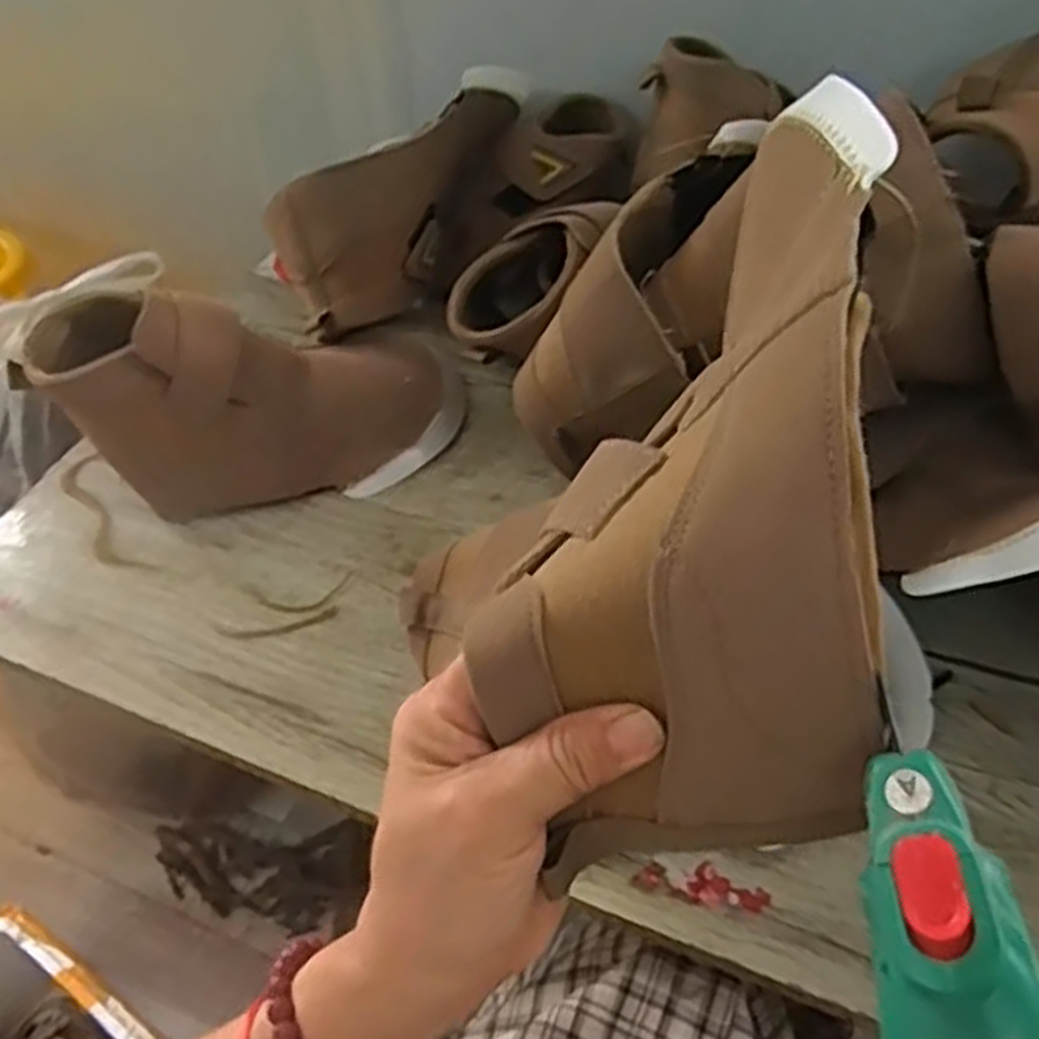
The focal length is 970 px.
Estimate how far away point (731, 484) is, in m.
0.247
